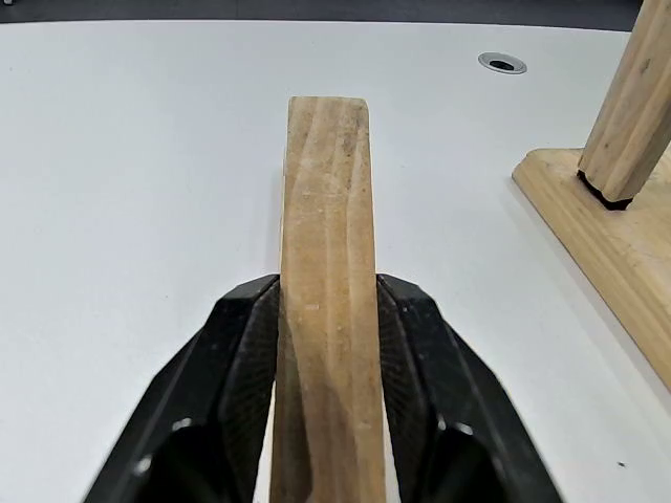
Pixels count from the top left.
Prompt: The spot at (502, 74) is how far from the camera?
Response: Roughly 39.1 cm.

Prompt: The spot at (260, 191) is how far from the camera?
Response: Roughly 23.1 cm.

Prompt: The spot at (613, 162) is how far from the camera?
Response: Roughly 20.6 cm.

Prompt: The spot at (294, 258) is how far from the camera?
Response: Roughly 10.5 cm.

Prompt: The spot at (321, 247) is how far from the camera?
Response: Roughly 10.8 cm.

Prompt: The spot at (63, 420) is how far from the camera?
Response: Roughly 13.8 cm.

